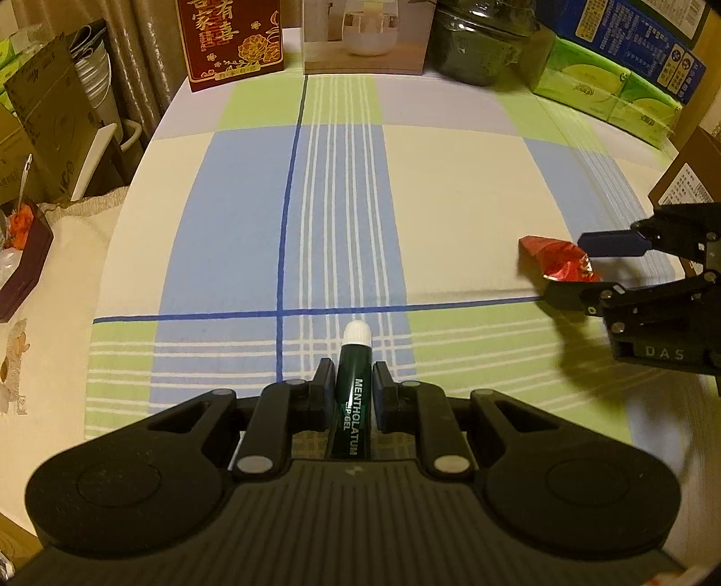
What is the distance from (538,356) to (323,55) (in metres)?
0.333

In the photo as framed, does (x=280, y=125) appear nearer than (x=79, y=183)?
Yes

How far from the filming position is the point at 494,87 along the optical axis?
327mm

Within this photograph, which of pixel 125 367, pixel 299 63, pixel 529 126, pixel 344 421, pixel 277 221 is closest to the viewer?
pixel 344 421

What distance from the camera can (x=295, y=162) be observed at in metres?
0.237

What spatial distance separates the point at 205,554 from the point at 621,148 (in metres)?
0.514

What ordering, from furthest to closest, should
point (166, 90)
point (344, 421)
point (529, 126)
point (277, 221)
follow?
point (166, 90) > point (529, 126) > point (277, 221) > point (344, 421)

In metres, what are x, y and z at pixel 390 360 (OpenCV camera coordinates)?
(0.019, 0.038, 0.174)

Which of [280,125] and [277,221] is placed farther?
[280,125]

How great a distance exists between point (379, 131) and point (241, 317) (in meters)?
0.189

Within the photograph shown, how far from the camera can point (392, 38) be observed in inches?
10.84

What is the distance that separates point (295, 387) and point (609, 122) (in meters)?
0.522

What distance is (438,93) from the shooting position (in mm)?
304

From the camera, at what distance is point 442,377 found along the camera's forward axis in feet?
0.558

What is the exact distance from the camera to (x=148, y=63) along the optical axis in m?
0.905

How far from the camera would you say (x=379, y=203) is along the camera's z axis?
8.77 inches

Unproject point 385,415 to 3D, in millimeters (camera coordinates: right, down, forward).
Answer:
(9, 39, 97)

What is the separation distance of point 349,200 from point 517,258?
0.121m

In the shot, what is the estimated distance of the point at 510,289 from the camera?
0.652 ft

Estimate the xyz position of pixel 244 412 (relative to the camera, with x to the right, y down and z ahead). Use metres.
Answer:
(-0.032, 0.037, 0.091)

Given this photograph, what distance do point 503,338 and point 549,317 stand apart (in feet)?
0.134

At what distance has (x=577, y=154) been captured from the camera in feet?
0.924

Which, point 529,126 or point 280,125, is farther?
point 529,126
